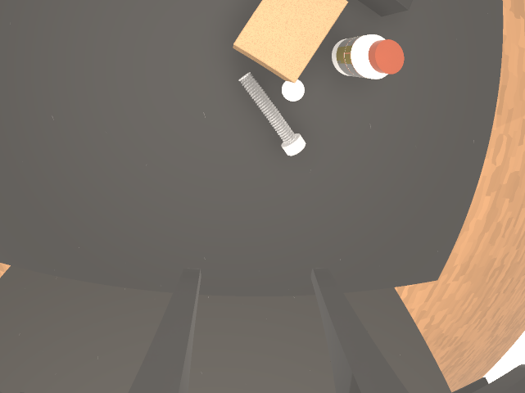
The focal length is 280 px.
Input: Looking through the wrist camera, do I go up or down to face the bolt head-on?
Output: Up.
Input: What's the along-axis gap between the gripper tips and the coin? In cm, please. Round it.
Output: 23 centimetres.
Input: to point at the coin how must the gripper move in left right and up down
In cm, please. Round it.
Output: Right by 5 centimetres, then up by 5 centimetres.
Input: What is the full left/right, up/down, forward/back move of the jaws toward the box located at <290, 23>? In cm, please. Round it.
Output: Right by 4 centimetres, then up by 11 centimetres, then forward by 18 centimetres.
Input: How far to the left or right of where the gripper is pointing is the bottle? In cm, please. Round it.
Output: Right by 11 centimetres.
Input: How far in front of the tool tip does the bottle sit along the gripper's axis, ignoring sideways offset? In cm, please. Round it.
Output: 15 centimetres.
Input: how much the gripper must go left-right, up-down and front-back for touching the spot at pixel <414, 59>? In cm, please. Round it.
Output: Right by 21 centimetres, then up by 10 centimetres, then forward by 23 centimetres.
